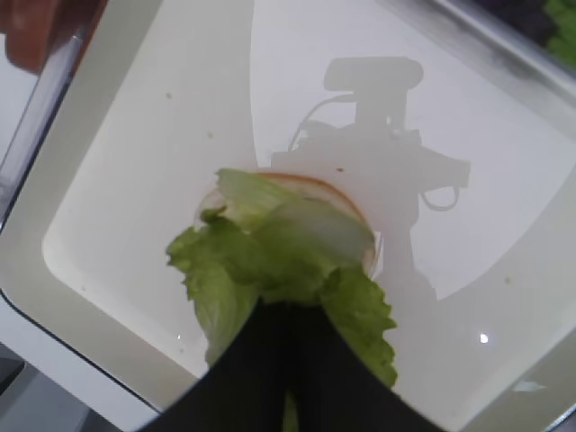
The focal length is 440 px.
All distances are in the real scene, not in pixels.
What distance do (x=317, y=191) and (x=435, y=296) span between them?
75mm

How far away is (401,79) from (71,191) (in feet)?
0.560

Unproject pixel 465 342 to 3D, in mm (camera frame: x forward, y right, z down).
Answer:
(211, 84, 67)

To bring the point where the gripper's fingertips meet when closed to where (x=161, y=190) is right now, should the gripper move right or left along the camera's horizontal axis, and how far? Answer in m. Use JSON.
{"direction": "left", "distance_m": 0.064}

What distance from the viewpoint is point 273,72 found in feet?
0.637

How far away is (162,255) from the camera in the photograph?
22.7 centimetres

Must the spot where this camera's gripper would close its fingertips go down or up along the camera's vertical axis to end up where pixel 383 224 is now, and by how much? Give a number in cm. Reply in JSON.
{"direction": "up", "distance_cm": 2.3}

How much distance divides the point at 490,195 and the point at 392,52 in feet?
0.245

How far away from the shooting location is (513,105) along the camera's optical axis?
181 millimetres

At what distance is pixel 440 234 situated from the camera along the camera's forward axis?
20.0cm

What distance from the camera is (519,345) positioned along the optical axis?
0.207 meters

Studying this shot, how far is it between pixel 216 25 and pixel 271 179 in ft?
0.234

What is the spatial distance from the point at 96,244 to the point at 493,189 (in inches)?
7.72

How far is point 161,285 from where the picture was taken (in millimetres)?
232

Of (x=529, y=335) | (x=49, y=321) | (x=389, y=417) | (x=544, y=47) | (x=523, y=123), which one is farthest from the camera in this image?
(x=49, y=321)

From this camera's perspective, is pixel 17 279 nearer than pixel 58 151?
No

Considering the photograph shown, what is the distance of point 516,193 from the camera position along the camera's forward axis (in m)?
0.190

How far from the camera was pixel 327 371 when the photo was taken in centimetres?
7.8

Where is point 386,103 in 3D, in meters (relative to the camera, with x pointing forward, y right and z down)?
(0.189, 0.041, -0.043)

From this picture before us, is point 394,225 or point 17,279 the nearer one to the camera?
point 394,225

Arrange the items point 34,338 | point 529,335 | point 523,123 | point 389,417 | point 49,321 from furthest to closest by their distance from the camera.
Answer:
point 34,338 > point 49,321 > point 529,335 > point 523,123 > point 389,417

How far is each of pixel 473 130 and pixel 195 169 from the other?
0.127m

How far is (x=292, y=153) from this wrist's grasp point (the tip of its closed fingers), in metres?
0.100

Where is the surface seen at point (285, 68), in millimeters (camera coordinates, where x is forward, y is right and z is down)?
(193, -2, -59)

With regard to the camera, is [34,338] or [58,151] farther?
[34,338]

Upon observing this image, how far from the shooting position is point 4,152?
228mm

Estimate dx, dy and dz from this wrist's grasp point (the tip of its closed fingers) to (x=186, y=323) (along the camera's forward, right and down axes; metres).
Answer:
(0.117, -0.055, 0.032)
